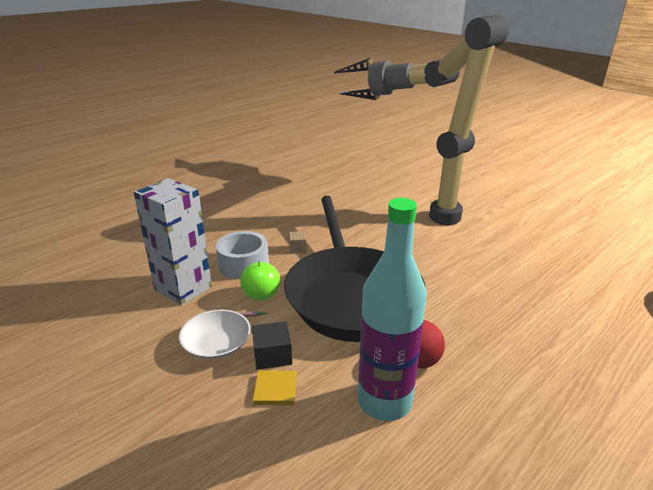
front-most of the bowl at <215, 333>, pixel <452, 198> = the bowl at <215, 333>
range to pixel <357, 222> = 113.6 centimeters
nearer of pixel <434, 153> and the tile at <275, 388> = the tile at <275, 388>
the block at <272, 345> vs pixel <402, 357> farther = the block at <272, 345>
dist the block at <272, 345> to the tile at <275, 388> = 6.2 centimeters
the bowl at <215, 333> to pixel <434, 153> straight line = 94.6 centimeters
